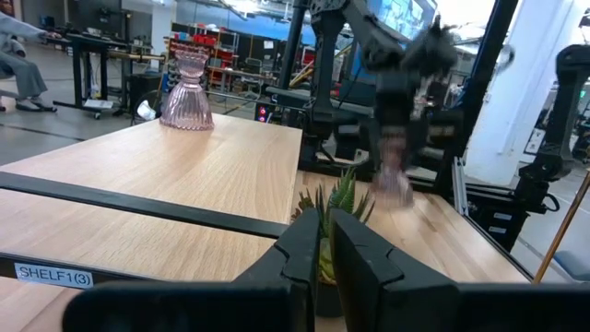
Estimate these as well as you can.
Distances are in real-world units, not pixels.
How far off is point (515, 51) from point (183, 229)?

3.555 m.

How far off is point (24, 147) from point (430, 53)?

2.571 m.

How far off is point (266, 30) from point (367, 255)?

3.741 m.

From the camera's point of view, how much farther is point (266, 30) than point (183, 229)?

3.259 m.

Which is the closer of the two, point (515, 51) or point (392, 104)?

Point (392, 104).

How far is point (367, 255) from where the picture was taken?

0.070 m.

